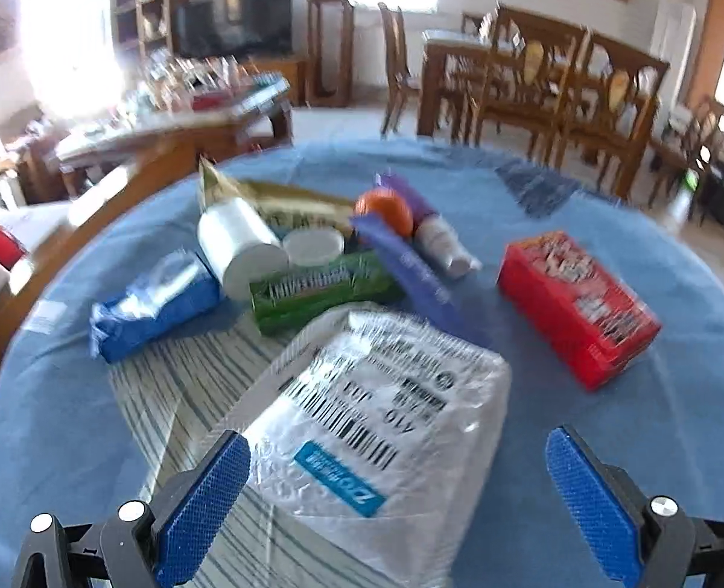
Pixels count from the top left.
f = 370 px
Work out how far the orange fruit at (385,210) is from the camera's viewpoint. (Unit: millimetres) 206 millimetres
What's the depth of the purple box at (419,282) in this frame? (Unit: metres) 0.169 metres
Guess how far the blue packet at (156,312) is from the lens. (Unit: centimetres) 16.7 centimetres
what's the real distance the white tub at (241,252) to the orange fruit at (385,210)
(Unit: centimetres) 8.3 centimetres
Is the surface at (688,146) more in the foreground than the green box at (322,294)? No
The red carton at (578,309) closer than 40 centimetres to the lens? Yes
